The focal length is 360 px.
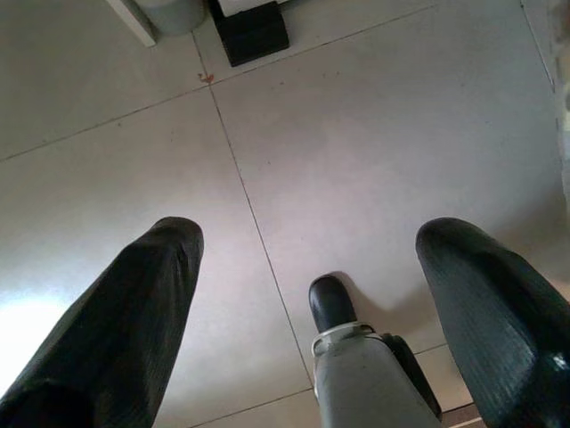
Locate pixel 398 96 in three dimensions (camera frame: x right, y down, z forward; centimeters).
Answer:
(19.6, -20.8, 64.3)

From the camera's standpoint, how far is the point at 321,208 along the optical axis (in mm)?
646

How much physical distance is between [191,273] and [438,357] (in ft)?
2.151

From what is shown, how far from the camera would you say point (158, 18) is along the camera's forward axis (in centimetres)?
60.7

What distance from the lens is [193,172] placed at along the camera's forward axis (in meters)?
0.657

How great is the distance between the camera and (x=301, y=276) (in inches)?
25.44

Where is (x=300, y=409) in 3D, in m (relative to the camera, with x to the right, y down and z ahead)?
(0.022, 0.348, 0.646)

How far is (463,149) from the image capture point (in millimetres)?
639

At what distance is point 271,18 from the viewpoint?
2.053 feet

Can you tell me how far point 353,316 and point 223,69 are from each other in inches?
19.50

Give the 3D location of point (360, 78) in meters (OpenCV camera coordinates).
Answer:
(0.129, -0.243, 0.646)

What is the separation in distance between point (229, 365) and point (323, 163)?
397 mm

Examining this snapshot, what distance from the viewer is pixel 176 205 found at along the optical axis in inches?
25.85

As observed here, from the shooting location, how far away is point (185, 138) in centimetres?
66.0

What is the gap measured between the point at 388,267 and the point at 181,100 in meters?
0.479

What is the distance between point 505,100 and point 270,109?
0.416 m

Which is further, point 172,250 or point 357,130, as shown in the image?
point 357,130

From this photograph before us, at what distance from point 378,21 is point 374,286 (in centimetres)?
47.1

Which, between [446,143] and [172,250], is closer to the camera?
[172,250]

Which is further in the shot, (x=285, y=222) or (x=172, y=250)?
(x=285, y=222)

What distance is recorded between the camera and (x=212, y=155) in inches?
25.85
